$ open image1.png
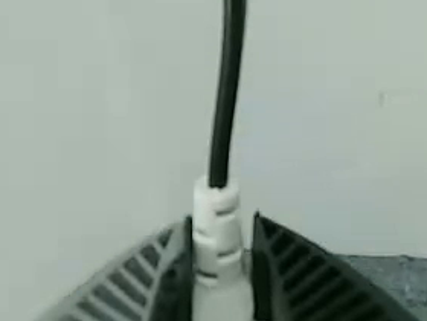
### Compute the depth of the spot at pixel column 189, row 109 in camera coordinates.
80.0 cm

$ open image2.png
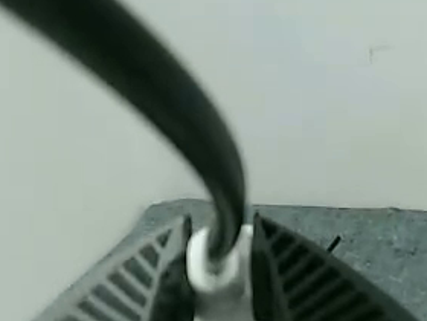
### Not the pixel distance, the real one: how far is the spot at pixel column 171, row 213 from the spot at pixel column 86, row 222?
11.5 cm

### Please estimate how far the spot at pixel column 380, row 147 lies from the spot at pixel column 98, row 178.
32.6 cm

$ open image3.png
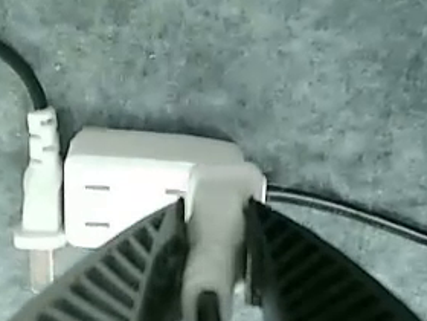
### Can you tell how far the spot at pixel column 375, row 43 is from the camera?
19.0 cm

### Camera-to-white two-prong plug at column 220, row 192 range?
13.7 cm

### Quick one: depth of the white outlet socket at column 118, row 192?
19.5 cm

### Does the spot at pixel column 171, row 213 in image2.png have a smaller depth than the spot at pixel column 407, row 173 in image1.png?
nope

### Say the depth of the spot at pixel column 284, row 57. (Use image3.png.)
19.5 cm

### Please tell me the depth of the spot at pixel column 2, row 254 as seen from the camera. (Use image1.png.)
68.8 cm

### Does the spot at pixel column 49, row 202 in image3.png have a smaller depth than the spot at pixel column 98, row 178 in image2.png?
yep

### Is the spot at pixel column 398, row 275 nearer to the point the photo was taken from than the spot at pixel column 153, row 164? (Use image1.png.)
yep

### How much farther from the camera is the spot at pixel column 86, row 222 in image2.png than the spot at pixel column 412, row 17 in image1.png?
16.0 cm

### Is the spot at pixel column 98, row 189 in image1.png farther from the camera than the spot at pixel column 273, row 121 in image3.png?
yep

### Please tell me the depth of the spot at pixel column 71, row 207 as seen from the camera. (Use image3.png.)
19.8 cm

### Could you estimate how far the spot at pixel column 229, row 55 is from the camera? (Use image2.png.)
76.7 cm

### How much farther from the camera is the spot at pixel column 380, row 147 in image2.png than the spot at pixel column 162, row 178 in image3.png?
54.2 cm

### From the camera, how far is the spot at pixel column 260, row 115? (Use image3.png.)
20.3 cm

